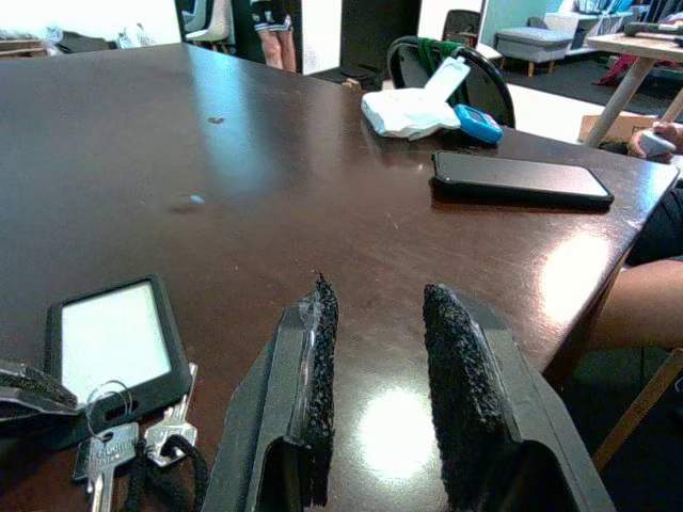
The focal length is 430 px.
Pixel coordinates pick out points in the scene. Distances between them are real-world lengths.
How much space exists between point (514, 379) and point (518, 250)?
0.27 m

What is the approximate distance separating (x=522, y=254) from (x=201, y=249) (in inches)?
9.54

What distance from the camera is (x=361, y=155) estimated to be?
49.9cm

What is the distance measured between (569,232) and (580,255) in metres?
0.04

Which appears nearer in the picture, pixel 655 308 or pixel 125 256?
pixel 125 256

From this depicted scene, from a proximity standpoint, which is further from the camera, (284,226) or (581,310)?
(284,226)

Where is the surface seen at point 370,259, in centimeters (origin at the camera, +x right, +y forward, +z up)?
(2.2, 31.8, -0.7)

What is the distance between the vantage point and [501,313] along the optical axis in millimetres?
266

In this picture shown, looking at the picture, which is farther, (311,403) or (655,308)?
(655,308)

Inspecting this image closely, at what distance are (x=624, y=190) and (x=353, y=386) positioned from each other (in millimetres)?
364

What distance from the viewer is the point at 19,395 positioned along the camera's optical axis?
0.18m

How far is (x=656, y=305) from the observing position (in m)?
0.53

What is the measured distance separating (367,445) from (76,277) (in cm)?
22.9

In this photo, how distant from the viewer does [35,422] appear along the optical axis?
0.19 meters

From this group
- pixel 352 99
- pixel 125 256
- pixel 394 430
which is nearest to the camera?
pixel 394 430

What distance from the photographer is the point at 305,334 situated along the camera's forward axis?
87 millimetres

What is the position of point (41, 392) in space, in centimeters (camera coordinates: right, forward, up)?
(-13.2, 19.0, -6.3)

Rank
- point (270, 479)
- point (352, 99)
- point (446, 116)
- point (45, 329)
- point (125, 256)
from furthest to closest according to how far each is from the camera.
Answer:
point (352, 99), point (446, 116), point (125, 256), point (45, 329), point (270, 479)

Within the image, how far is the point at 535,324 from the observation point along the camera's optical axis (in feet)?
0.84

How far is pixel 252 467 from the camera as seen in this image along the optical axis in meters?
0.06

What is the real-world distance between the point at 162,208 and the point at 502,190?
309 millimetres

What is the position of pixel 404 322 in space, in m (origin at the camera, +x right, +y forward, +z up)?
(0.038, 0.258, -0.044)

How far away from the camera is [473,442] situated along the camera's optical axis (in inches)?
2.89
